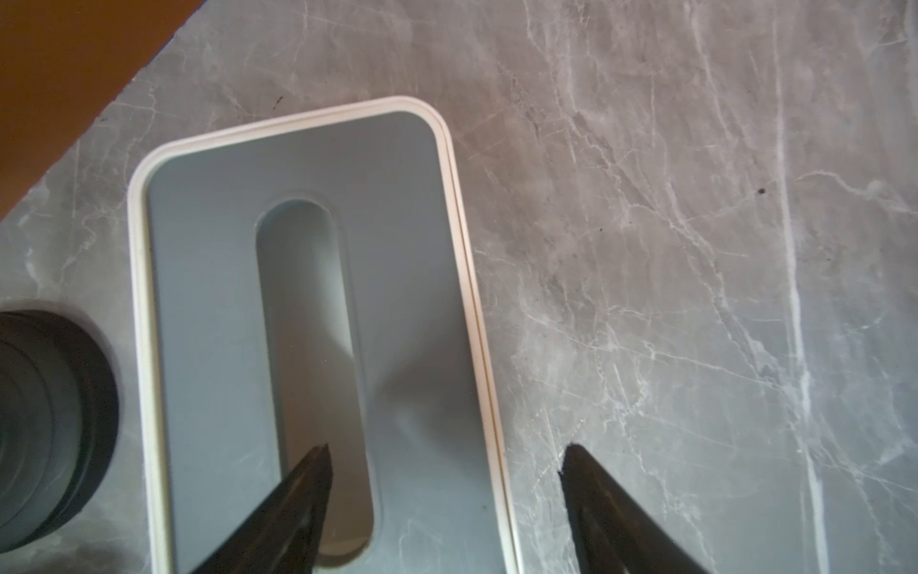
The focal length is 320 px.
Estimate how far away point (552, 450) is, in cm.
16.3
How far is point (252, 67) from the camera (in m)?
0.187
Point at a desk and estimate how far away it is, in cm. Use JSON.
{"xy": [696, 248], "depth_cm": 17.0}
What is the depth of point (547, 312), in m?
0.169
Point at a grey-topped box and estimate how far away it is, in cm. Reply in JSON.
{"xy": [214, 324], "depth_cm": 11.4}
